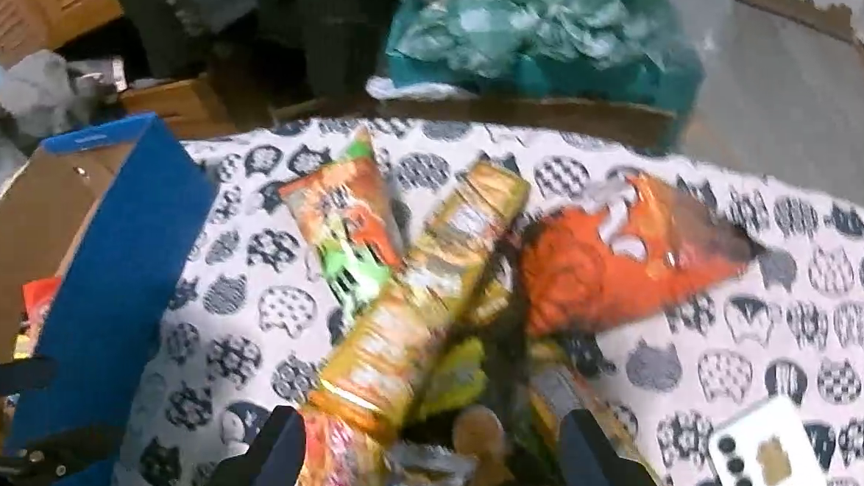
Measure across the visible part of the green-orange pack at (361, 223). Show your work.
Physical size ≈ 5.2 cm
Edges: (312, 248), (390, 210)
Size in pixels = sqrt((390 - 312)^2 + (248 - 210)^2) = 87 px
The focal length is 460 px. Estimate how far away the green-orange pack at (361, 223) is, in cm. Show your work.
Depth = focal length * physical size / size in pixels = 460 * 5.2 / 87 = 27.5 cm
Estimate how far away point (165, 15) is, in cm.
51.6
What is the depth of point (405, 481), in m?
0.178
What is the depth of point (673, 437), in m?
0.249
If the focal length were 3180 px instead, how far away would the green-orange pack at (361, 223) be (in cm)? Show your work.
Depth = focal length * physical size / size in pixels = 3180 * 5.2 / 87 = 190.1 cm
